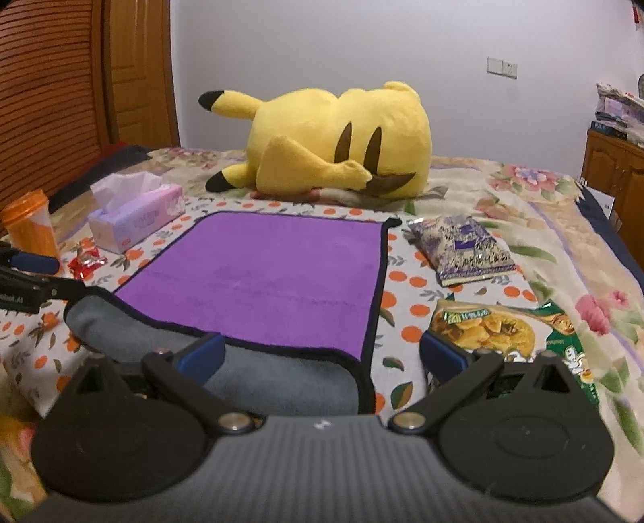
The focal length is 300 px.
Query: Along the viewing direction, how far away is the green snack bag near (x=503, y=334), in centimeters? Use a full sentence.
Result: The camera sees the green snack bag near (x=503, y=334) at a depth of 19.2 centimeters.
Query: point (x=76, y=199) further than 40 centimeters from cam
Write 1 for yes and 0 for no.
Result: 1
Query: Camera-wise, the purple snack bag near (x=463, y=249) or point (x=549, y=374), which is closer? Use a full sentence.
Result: Out of the purple snack bag near (x=463, y=249) and point (x=549, y=374), closest to the camera is point (x=549, y=374).
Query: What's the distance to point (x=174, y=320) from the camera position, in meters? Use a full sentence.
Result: In camera coordinates, point (x=174, y=320) has a depth of 0.261 meters.
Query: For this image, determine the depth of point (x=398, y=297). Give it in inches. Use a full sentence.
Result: Measured from the camera, point (x=398, y=297) is 11.7 inches away.
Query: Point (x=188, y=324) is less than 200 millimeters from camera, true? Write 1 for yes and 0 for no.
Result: 0
